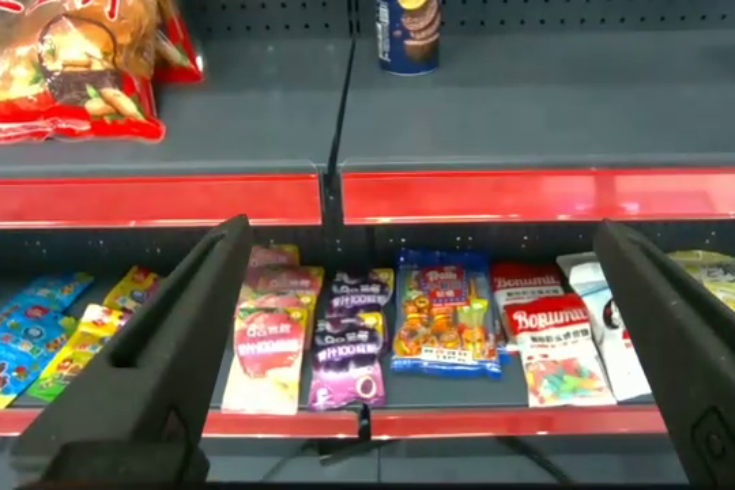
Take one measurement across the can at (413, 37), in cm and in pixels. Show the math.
Physical size ~ 6.3 cm
Edges: (377, 37), (438, 37)
Size in pixels = 438 - 377 = 61 px
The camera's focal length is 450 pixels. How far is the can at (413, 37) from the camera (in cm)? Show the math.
Depth = focal length * physical size / size in pixels = 450 * 6.3 / 61 = 46.5 cm
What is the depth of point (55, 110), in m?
0.389
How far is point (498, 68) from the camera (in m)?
0.478
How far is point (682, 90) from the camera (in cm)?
43.0
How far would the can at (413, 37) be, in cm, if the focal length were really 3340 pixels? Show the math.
Depth = focal length * physical size / size in pixels = 3340 * 6.3 / 61 = 345.0 cm
